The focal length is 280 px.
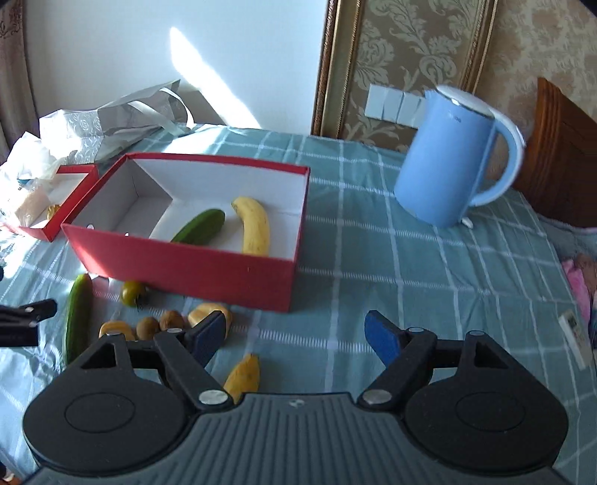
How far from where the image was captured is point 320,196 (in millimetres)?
484

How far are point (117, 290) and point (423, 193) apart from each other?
1.651ft

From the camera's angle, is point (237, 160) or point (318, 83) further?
point (318, 83)

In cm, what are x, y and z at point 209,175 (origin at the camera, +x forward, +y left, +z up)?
(40.2, 13.1, 11.2)

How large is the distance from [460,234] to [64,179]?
2.796 ft

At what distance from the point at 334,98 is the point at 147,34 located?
24.52 inches

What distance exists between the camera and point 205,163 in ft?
1.275

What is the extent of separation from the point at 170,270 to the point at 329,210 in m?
0.275

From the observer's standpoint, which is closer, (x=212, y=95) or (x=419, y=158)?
(x=419, y=158)

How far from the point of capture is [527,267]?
415 mm

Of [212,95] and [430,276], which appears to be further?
[212,95]

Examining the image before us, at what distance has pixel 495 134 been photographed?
33.3cm

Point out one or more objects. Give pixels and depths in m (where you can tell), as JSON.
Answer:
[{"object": "green tomato", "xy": [133, 293], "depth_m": 0.292}, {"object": "big red box", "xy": [187, 261], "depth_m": 0.270}, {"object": "small red box", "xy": [63, 198]}, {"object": "banana", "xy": [256, 226], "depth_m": 0.372}, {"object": "wooden chair", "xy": [560, 157]}, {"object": "blue kettle", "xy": [452, 164], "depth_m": 0.388}]

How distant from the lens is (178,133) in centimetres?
59.3

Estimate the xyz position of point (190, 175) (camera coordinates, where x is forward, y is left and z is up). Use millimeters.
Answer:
(405, 165, 115)

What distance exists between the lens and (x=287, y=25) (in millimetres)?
559

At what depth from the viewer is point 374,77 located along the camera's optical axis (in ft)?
1.887

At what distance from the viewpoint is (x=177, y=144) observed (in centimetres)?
57.6
